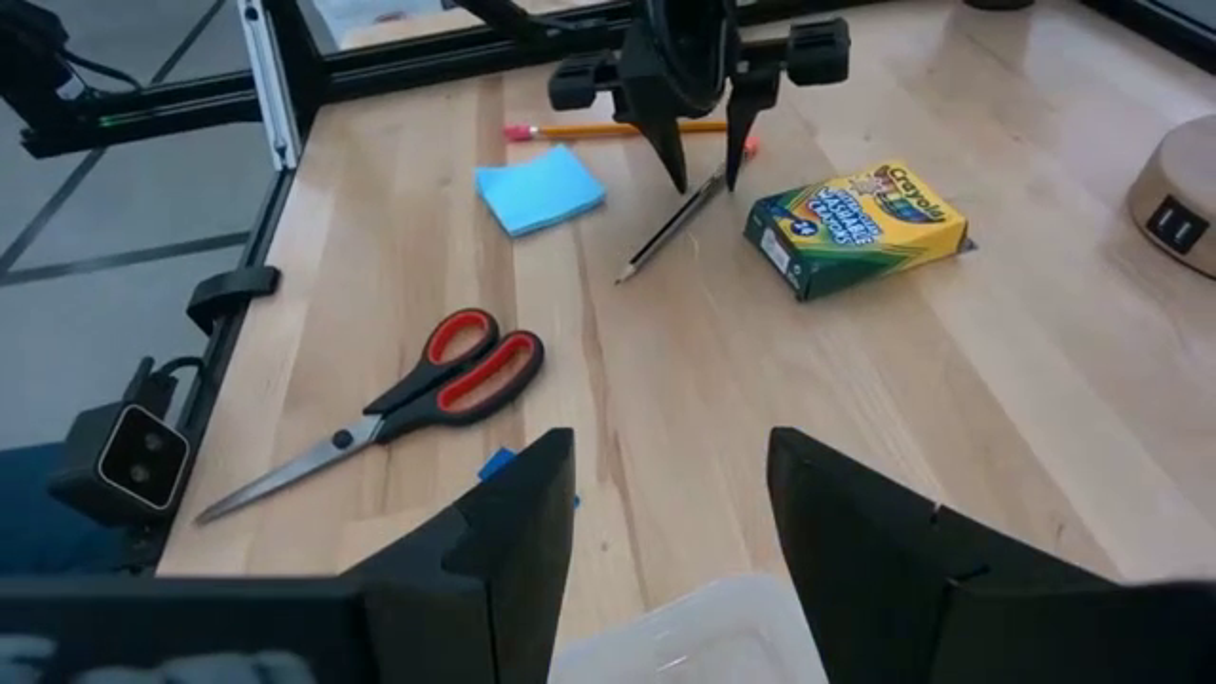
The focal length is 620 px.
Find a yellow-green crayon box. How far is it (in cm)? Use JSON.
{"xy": [842, 230], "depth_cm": 35.7}
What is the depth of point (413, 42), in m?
0.615
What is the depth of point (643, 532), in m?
0.278
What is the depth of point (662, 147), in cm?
40.5
